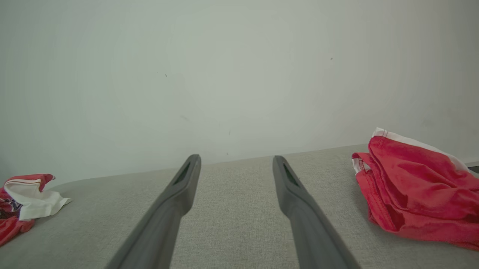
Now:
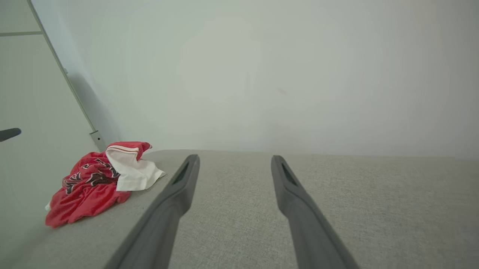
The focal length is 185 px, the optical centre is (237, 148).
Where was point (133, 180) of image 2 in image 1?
[37, 208]
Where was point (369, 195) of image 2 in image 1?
[224, 183]
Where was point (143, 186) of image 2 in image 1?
[48, 213]
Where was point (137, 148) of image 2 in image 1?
[39, 180]
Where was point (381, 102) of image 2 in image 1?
[254, 124]
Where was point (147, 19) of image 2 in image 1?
[46, 54]
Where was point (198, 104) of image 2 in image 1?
[107, 134]
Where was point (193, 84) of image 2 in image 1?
[100, 115]
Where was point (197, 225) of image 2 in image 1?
[103, 229]
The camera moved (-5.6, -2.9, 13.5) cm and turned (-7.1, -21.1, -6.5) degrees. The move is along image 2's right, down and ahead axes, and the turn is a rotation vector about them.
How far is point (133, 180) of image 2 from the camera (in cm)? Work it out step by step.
In image 1: (37, 208)
Lens distortion: too large to triangulate
Depth by eye ≈ 33.4 cm
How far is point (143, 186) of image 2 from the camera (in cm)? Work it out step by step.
In image 1: (48, 213)
Lens distortion: too large to triangulate
Depth by eye ≈ 34.1 cm
